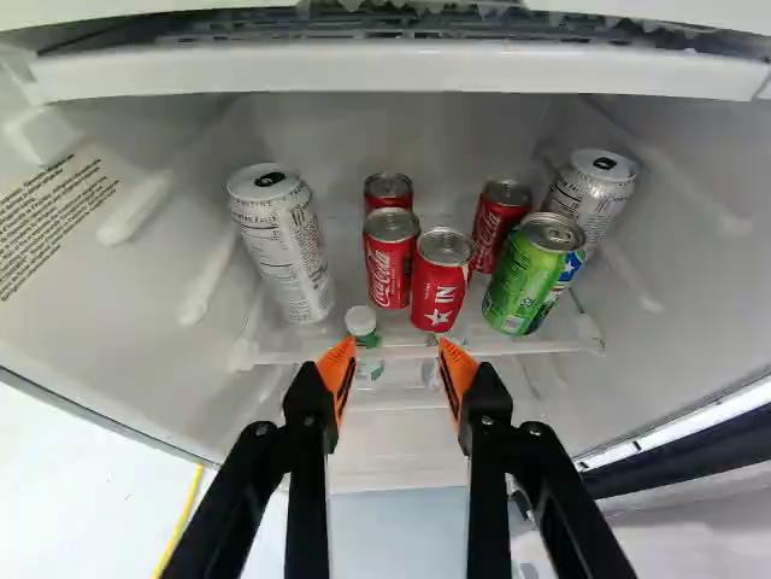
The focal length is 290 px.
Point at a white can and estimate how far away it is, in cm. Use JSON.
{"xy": [271, 202], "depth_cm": 21.1}
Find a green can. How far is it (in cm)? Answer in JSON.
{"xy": [531, 262], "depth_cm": 24.0}
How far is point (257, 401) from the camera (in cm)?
34.9
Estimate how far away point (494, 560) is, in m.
0.078
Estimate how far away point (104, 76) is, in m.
0.115
